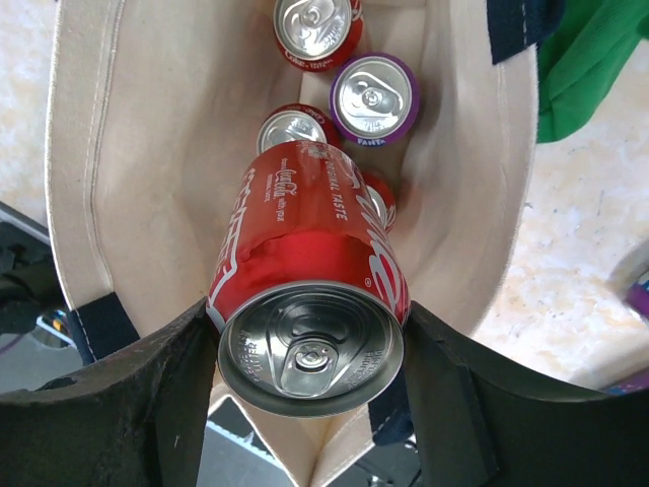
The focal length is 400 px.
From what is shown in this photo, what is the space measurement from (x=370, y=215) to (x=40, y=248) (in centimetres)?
49.9

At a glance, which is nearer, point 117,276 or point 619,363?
point 117,276

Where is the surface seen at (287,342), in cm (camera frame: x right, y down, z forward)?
(-1.1, 2.8, 11.7)

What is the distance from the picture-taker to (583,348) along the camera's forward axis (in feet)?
1.334

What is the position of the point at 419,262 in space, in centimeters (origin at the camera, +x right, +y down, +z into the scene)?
(7.1, 1.2, 29.9)

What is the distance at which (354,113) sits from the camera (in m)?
0.281

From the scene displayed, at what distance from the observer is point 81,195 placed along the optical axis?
0.209m

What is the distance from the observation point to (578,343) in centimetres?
40.6

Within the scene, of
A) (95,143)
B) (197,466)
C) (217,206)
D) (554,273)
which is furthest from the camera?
(554,273)

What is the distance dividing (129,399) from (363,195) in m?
0.109

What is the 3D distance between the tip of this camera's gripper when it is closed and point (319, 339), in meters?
0.035

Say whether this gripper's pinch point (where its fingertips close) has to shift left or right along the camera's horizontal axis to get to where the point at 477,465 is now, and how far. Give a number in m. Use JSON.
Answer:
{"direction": "right", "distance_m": 0.033}

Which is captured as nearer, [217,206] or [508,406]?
[508,406]

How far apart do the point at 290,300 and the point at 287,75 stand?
31.0 centimetres

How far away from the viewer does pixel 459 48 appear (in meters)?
0.202

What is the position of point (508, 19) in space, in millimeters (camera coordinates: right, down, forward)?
(65, -80, 139)

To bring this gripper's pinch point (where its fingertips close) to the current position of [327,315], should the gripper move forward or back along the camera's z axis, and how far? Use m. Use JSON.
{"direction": "back", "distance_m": 0.035}

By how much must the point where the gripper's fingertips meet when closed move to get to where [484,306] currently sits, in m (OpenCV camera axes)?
(0.069, 0.004, 0.014)

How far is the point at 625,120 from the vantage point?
1.138ft

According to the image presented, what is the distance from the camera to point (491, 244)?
169mm

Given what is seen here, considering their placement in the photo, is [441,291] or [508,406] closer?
[508,406]

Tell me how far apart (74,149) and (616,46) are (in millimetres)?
333

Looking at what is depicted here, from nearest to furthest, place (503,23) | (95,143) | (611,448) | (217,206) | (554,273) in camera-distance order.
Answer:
(611,448) < (503,23) < (95,143) < (217,206) < (554,273)

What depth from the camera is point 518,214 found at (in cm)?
14.9

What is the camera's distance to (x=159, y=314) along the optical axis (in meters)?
0.246

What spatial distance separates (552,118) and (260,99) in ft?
0.801

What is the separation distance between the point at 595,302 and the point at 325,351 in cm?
38.7
